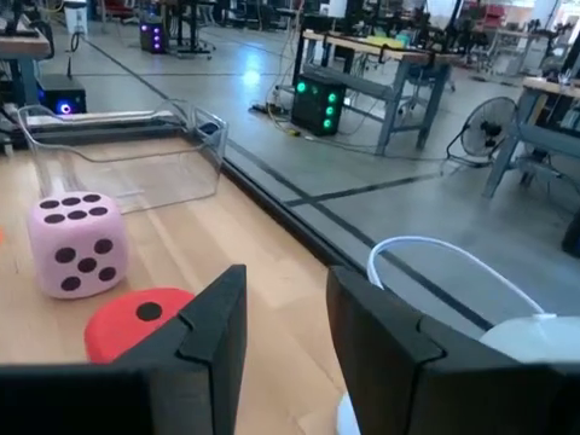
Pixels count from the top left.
Question: To bring the red die @ column 126, row 320 to the middle of the view, should the image content be dragged left or right?
Answer: right

Question: In the camera view, which side of the red die @ column 126, row 320, left or right, faces away from the gripper?
Answer: left

Question: If x were measured leftward from the right edge, which of the pink die @ column 75, row 219 and the image centre would have the higher x, the object or the centre?
Answer: the object

